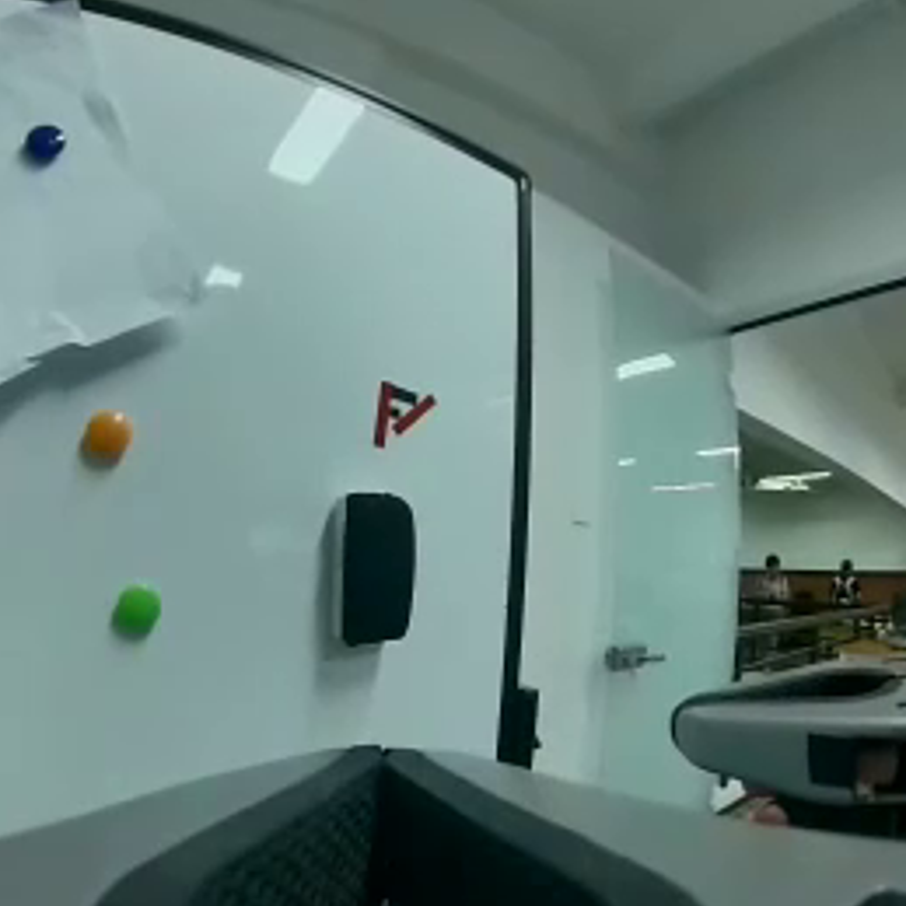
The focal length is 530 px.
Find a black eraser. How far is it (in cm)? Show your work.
Location: (372, 526)
Edges: (372, 494), (372, 641)
Apparent span = 641 − 494 = 147 px
Real span ≈ 11.2 cm
Distance from the camera = focal length × real span / apparent span = 530 × 11.2 / 147 = 40.4 cm
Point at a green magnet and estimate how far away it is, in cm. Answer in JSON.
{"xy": [141, 603], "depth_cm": 33.4}
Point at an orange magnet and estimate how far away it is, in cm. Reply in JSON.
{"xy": [110, 435], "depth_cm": 32.8}
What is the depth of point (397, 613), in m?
0.399
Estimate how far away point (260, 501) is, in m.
0.388
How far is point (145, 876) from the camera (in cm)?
5.9
